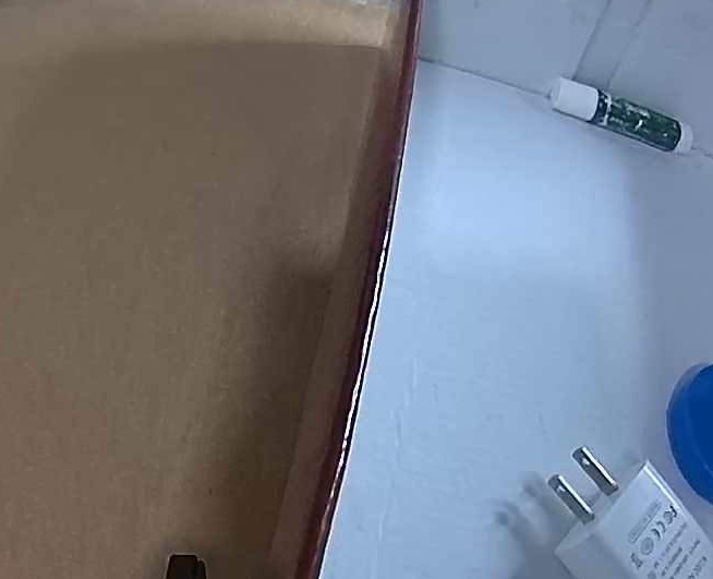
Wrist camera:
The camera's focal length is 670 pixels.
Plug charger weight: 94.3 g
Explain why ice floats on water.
Ice floats because it is less dense than liquid water.
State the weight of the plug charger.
94.3 g.
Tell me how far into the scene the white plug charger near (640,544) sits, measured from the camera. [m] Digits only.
0.165
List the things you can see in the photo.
There is an open cardboard box, a green and white tube, a white plug charger and part of a round blue object.
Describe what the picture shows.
A brown cardboard box interior with a dark red edge fills the left side, while a small green and white tube, a white plug charger and a blue round object lie on a white surface to the right.
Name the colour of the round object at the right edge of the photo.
Blue.
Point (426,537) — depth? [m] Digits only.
0.179
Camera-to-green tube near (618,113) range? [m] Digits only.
0.287
